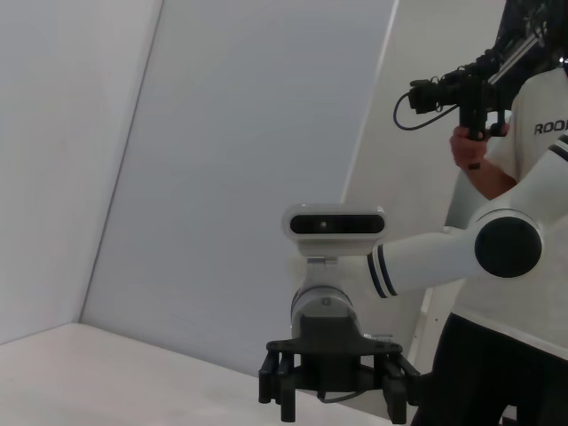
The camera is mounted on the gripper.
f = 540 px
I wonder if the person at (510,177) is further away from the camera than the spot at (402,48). No
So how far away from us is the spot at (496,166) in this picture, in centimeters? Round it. About 121 centimeters
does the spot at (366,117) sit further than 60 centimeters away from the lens Yes
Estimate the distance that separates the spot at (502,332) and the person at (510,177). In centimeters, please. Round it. About 34 centimeters
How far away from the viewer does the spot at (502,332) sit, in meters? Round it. About 1.14 meters
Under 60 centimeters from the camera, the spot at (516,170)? No
